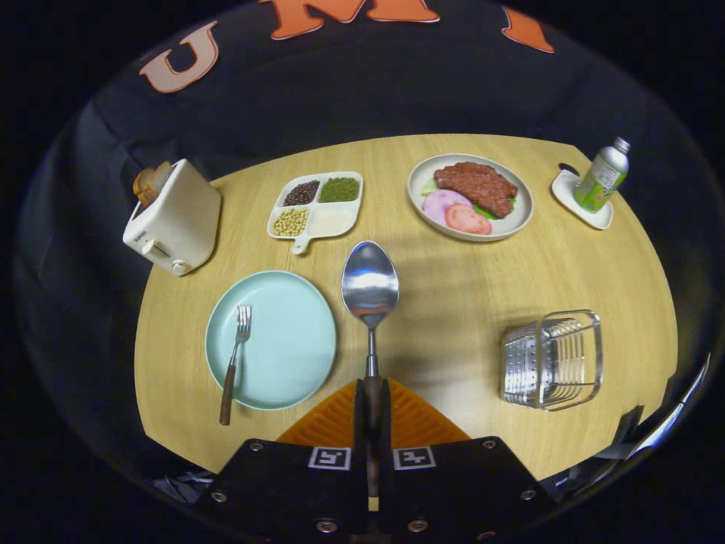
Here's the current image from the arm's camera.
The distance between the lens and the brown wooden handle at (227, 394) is 243 mm.
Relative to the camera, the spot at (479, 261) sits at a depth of 313 mm.
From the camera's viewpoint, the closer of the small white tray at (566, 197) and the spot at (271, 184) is the small white tray at (566, 197).
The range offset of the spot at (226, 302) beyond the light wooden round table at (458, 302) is 46 mm.
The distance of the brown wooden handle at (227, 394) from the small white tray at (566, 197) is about 655 mm.
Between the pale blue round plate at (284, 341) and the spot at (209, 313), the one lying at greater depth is the spot at (209, 313).
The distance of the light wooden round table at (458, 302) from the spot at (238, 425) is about 374 mm.
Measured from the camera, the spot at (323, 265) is 363 mm away.
